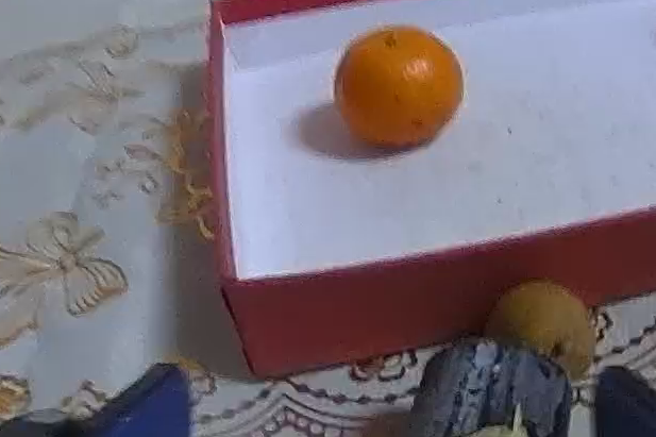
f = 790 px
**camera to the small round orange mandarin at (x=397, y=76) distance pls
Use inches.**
10.2in

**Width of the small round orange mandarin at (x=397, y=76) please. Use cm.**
4.4cm

